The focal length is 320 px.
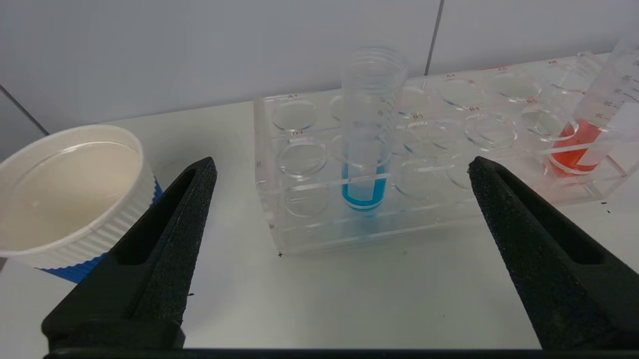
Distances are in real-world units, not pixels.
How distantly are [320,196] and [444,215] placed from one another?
0.104 meters

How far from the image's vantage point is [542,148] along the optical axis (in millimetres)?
199

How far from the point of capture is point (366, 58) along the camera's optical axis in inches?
12.59

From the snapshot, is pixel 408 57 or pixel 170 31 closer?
pixel 170 31

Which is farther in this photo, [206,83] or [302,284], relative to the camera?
[206,83]

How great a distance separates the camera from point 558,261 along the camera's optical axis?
0.240 feet

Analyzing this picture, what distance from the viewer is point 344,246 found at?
0.792 feet

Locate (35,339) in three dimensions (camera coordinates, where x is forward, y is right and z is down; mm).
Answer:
(212, -186, 108)

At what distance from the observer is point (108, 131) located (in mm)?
176

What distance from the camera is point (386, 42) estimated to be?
31.3cm

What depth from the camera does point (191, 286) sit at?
0.229 meters

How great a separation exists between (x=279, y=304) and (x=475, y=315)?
0.126 m

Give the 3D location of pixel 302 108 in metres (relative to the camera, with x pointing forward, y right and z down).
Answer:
(0.213, -0.009, -0.045)

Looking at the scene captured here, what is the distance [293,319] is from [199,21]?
24.9 cm

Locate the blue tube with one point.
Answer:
(367, 140)

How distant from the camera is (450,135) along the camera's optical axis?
0.195 metres

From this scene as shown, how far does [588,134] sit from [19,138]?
1.636 ft
